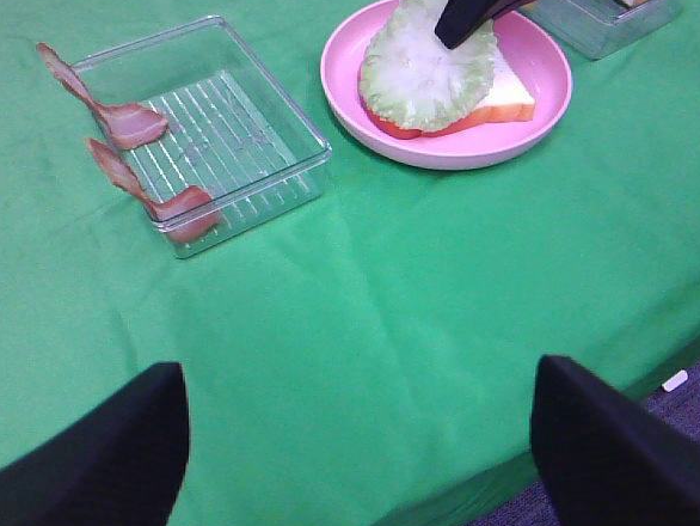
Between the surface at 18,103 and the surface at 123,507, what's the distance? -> Approximately 51.6cm.
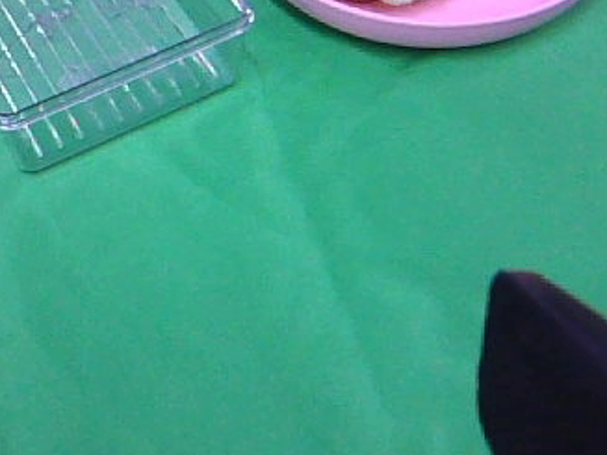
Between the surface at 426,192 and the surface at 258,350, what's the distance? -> Approximately 11.1cm.
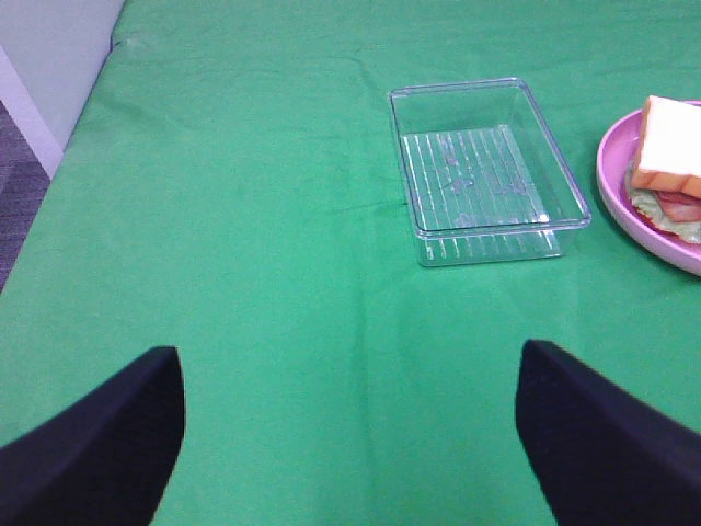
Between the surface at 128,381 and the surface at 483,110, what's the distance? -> Approximately 50.1cm.
